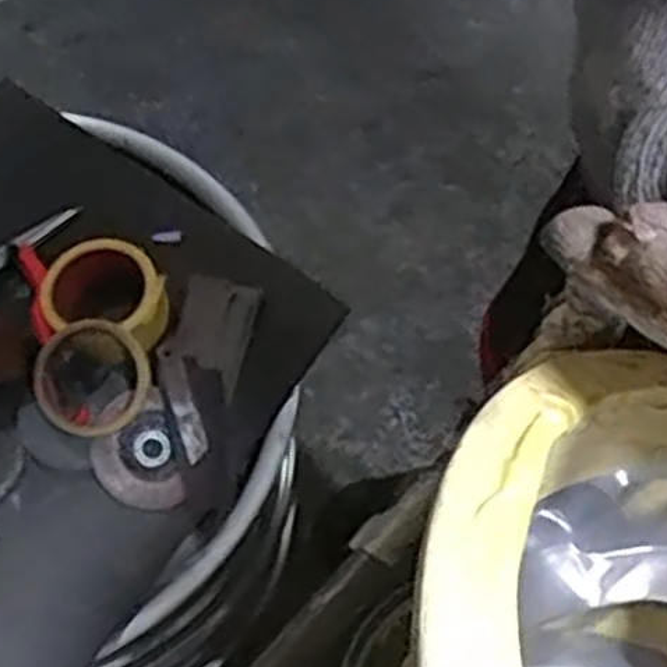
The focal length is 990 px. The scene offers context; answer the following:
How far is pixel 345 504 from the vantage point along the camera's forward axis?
1.11m

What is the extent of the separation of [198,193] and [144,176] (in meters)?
0.05

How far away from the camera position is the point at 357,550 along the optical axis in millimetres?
426

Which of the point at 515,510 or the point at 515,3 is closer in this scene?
the point at 515,510

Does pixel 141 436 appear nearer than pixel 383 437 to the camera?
Yes

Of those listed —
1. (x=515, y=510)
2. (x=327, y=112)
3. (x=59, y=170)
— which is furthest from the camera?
(x=327, y=112)

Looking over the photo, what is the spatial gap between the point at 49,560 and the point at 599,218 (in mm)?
565

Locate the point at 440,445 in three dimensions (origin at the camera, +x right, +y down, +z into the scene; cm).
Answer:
(12.2, 12.8, 113.0)

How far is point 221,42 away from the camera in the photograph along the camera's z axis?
4.416 ft

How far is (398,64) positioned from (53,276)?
0.77 meters

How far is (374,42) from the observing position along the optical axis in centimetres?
139.1

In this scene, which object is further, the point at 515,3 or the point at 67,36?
the point at 515,3

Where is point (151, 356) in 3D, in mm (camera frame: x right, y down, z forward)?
(-141, 18, 765)

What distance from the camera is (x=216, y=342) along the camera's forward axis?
0.78m

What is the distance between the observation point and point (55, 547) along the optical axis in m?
0.72

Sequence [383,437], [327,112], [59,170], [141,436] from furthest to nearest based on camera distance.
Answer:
[327,112] → [383,437] → [59,170] → [141,436]

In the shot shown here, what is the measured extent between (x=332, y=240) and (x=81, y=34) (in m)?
0.42

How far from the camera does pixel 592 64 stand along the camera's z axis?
267mm

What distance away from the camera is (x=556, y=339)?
1.538ft

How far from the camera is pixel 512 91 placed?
4.445 ft

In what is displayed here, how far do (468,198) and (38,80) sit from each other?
1.865 feet

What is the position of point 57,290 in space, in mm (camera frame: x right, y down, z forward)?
(-211, -33, 756)

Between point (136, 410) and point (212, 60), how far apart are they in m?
0.74
